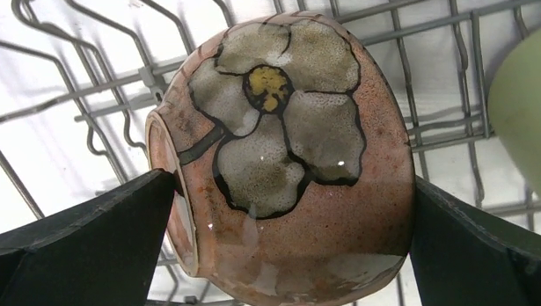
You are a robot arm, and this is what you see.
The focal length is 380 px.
the brown bowl near (288, 159) distance to camera (mm)	110
the spot at pixel (431, 175) distance to camera (mm)	229
the spot at pixel (261, 261) distance to camera (mm)	114
the spot at pixel (144, 111) distance to camera (mm)	248
the spot at pixel (163, 25) distance to camera (mm)	221
the spot at pixel (10, 78) distance to camera (mm)	257
depth at the spot at pixel (274, 197) (mm)	111
the spot at pixel (524, 207) z-depth (mm)	226
